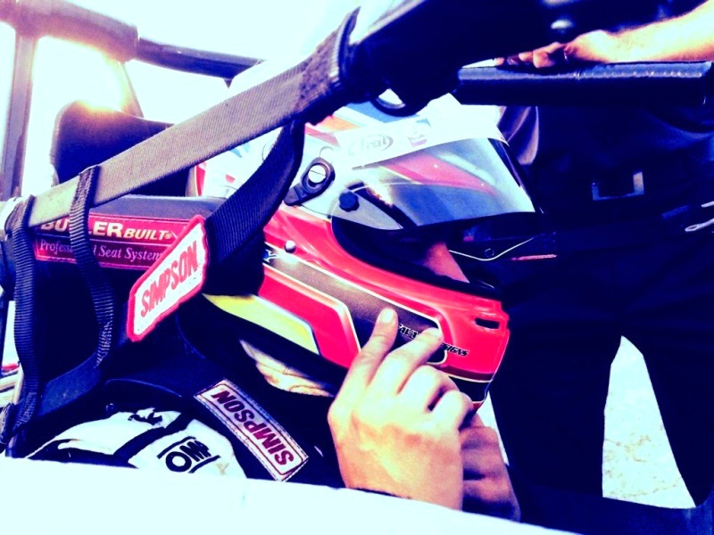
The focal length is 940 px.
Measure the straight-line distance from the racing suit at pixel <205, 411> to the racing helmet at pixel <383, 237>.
about 260 mm
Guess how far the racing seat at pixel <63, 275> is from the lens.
about 928 mm
